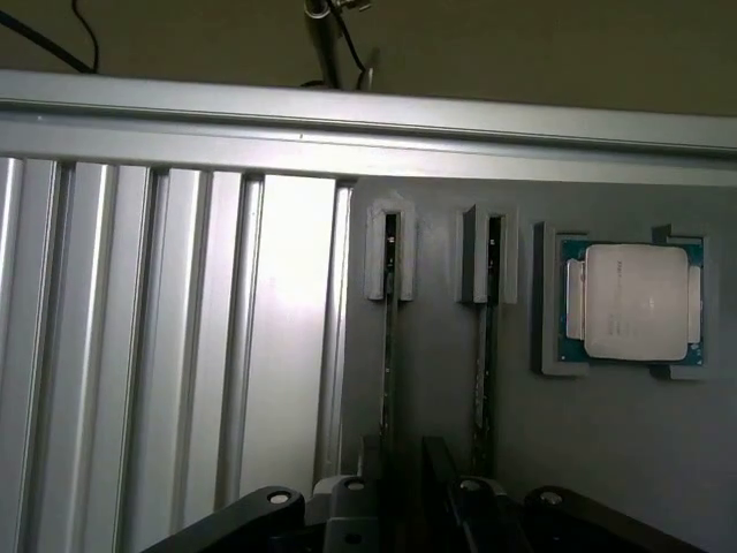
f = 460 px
[request] Work out how far the CPU chip at <631, 302> is from the camera's viewpoint.
(1) 11.2 cm
(2) 16.2 cm
[reply] (2) 16.2 cm
[request] Please tell me the depth of the spot at <344, 417> as seen from the camera.
(1) 66.1 cm
(2) 33.7 cm
(3) 129.6 cm
(4) 17.2 cm
[reply] (4) 17.2 cm
[request] please estimate depth for the spot at <663, 108>
(1) 105.5 cm
(2) 71.6 cm
(3) 155.5 cm
(4) 48.6 cm
[reply] (1) 105.5 cm
[request] I want to know how far the spot at <715, 180> is from the camera.
(1) 18.8 cm
(2) 81.2 cm
(3) 39.1 cm
(4) 9.1 cm
[reply] (1) 18.8 cm
[request] Please estimate how far the spot at <339, 535> lies from the CPU chip at <631, 302>.
(1) 13.4 cm
(2) 20.3 cm
[reply] (1) 13.4 cm
[request] Where along the depth axis is the spot at <355, 396>, counting from the camera?
(1) 17.2 cm
(2) 11.6 cm
(3) 37.7 cm
(4) 25.5 cm
[reply] (1) 17.2 cm
